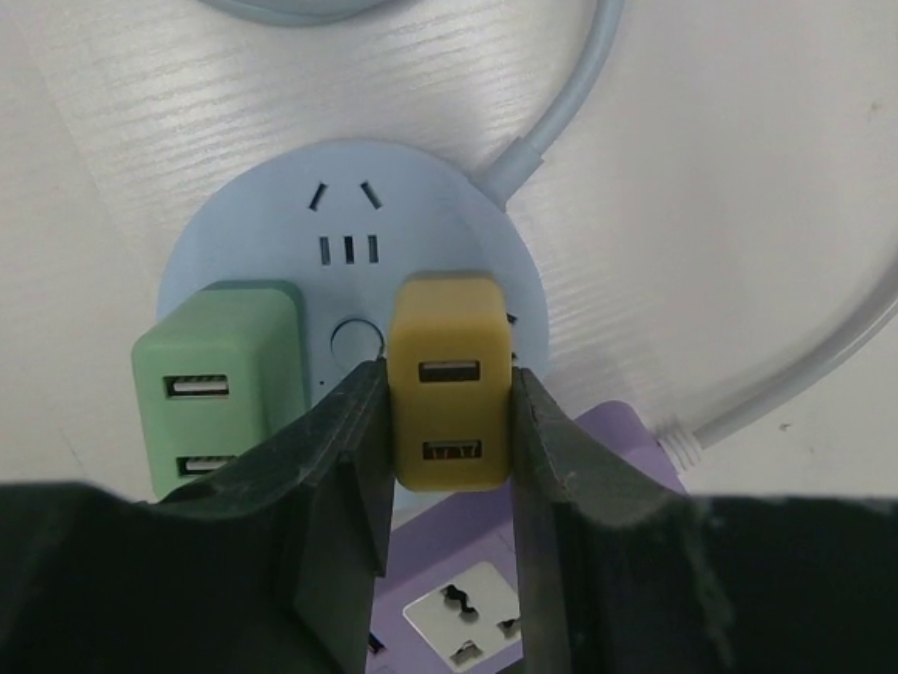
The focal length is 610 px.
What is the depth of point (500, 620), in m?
0.184
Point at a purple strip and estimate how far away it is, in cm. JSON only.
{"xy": [452, 612], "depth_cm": 18.3}
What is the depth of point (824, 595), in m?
0.030
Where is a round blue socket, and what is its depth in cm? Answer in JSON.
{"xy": [343, 218], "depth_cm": 15.6}
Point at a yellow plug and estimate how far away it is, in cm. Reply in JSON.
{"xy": [452, 337], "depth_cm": 12.9}
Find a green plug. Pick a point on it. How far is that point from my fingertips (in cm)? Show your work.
Where the fingertips would meet: pixel (454, 374), depth ≈ 15.0 cm
Green plug: pixel (220, 388), depth ≈ 13.4 cm
Ahead = object depth - fingertip depth = 13.4 - 15.0 = -1.6 cm
Right of the fingertips ≈ -5.2 cm
Down from the fingertips ≈ 0.2 cm
Distance = √(ahead² + right² + down²) = √((-1.6)² + (-5.2)² + 0.2²) = 5.4 cm
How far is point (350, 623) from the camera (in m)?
0.093
